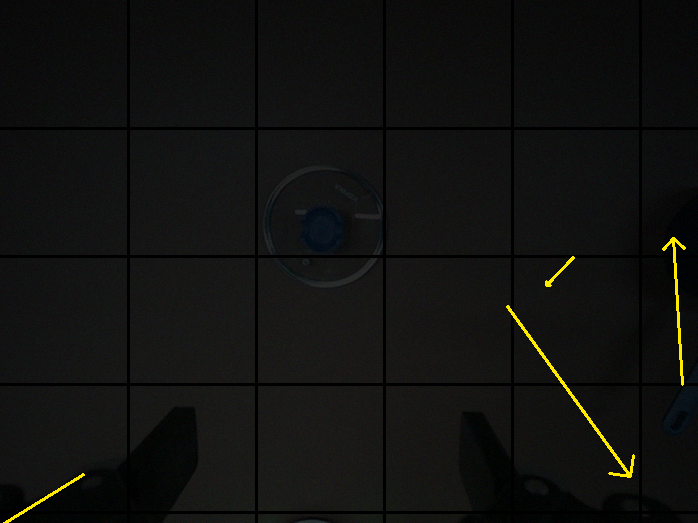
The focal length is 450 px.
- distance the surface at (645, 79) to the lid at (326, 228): 47 centimeters
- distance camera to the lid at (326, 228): 58 centimeters
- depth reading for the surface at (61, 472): 71 centimeters
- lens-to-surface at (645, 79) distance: 58 centimeters
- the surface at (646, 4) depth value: 57 centimeters
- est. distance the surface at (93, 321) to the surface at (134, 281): 9 centimeters
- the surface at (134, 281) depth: 66 centimeters
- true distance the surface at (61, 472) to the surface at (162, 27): 70 centimeters
